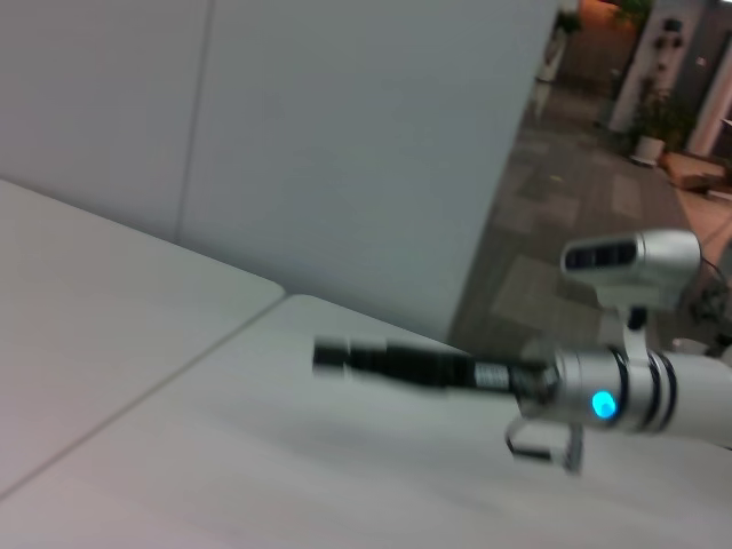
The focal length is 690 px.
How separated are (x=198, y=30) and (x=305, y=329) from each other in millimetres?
374

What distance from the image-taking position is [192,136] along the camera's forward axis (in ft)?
2.852

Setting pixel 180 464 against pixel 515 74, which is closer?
pixel 180 464

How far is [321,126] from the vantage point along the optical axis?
0.814m

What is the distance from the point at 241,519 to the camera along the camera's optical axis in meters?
0.497

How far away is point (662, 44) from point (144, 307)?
4749mm

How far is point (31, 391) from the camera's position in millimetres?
575

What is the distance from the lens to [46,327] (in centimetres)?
66.6

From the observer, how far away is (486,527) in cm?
54.7

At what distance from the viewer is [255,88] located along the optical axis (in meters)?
0.823

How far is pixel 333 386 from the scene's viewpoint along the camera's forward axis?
68.5cm

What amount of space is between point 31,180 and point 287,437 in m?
0.603

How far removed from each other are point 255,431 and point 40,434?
0.541 ft

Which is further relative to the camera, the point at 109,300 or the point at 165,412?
the point at 109,300

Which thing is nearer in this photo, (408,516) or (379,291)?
(408,516)

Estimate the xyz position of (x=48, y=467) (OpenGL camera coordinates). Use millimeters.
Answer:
(-220, -135, -502)

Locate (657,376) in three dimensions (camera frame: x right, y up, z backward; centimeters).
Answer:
(20.5, -6.8, -48.1)
